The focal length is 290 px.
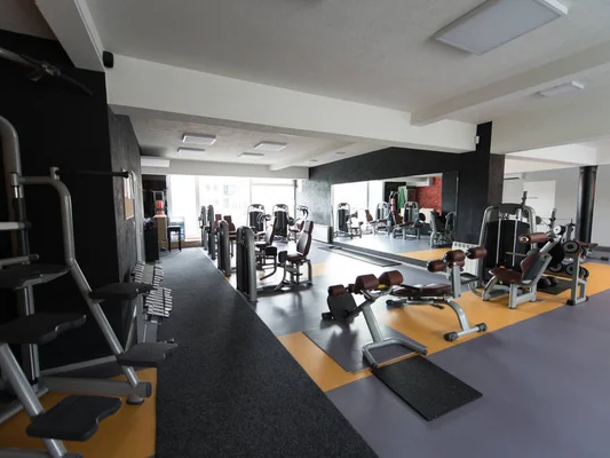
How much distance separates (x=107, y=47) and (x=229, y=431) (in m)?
2.81

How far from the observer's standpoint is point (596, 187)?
304 inches

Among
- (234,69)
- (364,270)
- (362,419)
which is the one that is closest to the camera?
(362,419)

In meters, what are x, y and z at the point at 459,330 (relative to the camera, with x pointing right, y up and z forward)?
(1.50, -0.99, 2.84)

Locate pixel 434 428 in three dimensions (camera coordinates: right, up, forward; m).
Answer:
(0.72, -1.12, 1.63)

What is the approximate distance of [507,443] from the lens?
60.8 inches

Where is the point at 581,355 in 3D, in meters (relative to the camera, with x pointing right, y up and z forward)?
(2.28, -1.04, 2.44)

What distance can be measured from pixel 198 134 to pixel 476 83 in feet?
13.2

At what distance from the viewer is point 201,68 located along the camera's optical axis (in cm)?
254

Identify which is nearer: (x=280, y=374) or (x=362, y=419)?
(x=362, y=419)

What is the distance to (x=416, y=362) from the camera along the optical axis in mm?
2275

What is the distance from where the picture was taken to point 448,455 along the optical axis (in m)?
1.47

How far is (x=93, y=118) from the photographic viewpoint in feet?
6.78

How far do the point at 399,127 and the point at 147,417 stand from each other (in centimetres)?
395

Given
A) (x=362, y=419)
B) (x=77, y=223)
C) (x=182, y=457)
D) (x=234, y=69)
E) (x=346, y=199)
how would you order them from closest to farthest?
(x=182, y=457) < (x=362, y=419) < (x=77, y=223) < (x=234, y=69) < (x=346, y=199)

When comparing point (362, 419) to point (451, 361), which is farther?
point (451, 361)

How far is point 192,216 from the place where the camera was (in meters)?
9.54

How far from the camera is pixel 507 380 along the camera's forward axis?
2.08m

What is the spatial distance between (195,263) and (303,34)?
4.94 metres

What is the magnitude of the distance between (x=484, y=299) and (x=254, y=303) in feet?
9.60

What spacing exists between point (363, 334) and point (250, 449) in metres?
1.54

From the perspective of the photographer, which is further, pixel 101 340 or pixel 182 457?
pixel 101 340

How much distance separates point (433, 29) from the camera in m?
2.02
